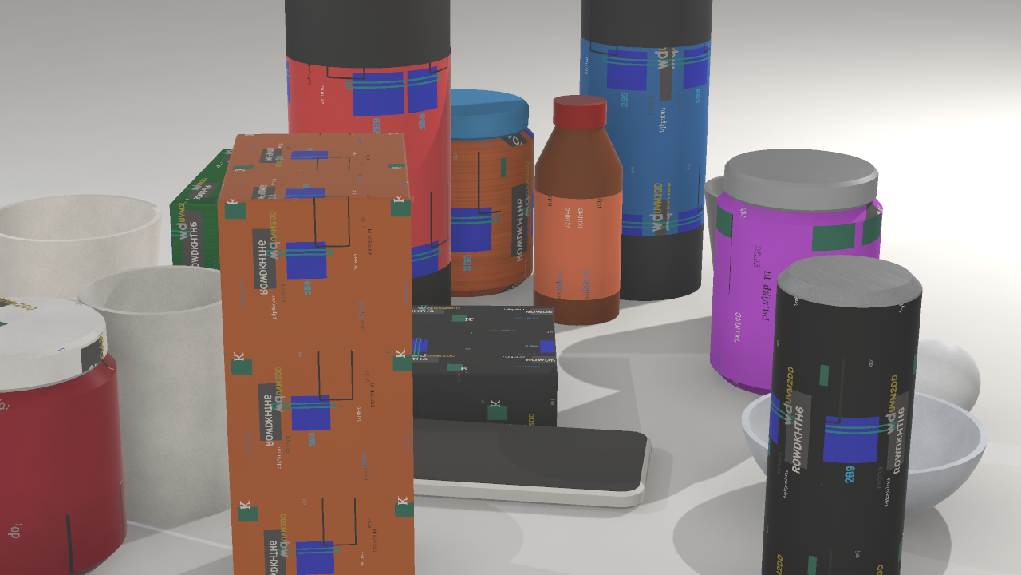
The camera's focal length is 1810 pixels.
Let me know the depth of the phone seen at <530, 463>. Measure in centimetres. Return JSON.
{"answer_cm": 81.7}
what depth is the bottle seen at <578, 216> at
Measure in centimetres. Return JSON.
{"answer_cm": 100.5}
How far is the mug seen at <167, 387> located from the phone seen at <530, 463>, in centimetres? Return JSON.
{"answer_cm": 16.8}
How far does the mug seen at <167, 387> lie from the point of view of this shot, in centimetres? Return JSON.
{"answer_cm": 75.6}
